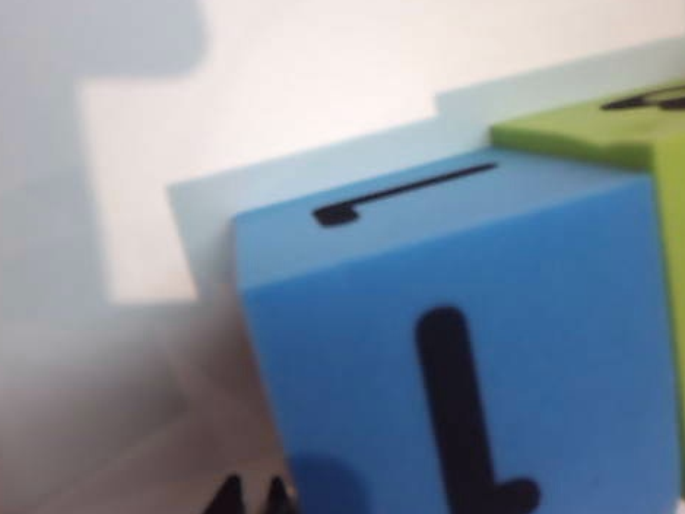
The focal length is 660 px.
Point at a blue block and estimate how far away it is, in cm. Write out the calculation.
Location: (457, 316)
Edge pixels: (279, 426), (668, 321)
Size in the image = √((668 − 279)² + (426 − 321)²) = 403 px
True size ≈ 4.9 cm
Distance = focal length × true size / size in the image = 660 × 4.9 / 403 = 8.0 cm
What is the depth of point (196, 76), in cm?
11.7
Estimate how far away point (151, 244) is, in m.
0.122
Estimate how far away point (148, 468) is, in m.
0.131
